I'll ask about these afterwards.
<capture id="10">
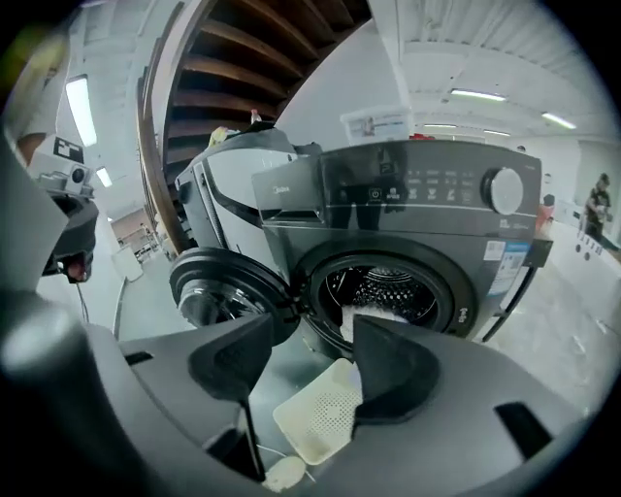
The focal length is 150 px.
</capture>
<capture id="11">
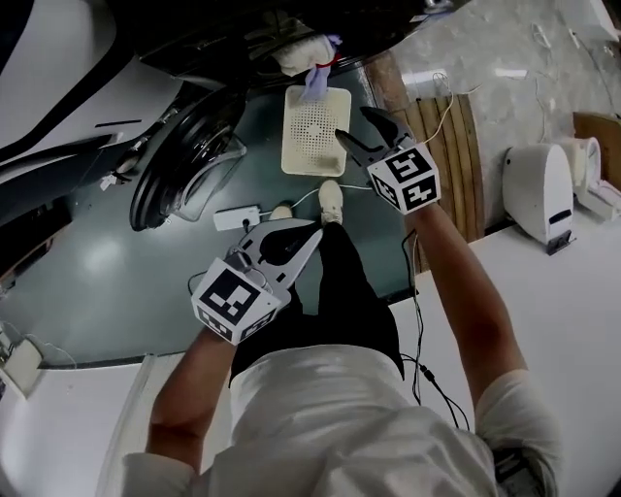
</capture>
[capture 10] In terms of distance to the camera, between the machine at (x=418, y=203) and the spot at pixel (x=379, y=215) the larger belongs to the spot at pixel (x=379, y=215).
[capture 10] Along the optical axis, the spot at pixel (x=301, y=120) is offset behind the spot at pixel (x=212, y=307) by 100.1 cm.
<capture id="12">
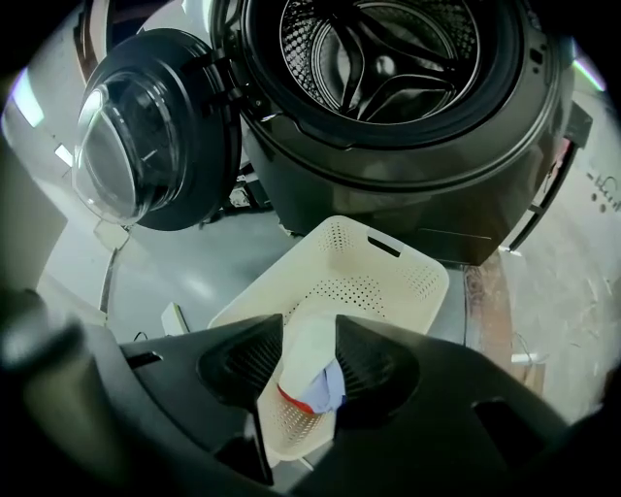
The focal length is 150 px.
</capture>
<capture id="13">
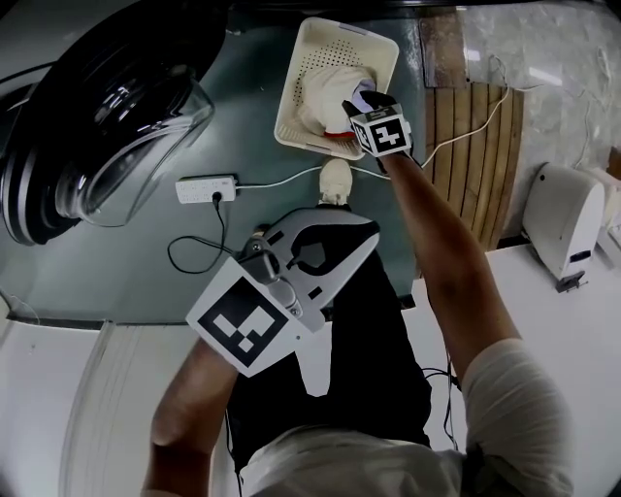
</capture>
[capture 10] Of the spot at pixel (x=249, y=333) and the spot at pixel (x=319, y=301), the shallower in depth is the spot at pixel (x=249, y=333).
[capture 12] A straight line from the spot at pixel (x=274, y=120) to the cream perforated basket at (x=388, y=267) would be 34.7 cm long.
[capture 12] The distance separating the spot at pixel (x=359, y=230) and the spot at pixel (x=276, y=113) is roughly 26.4 cm.
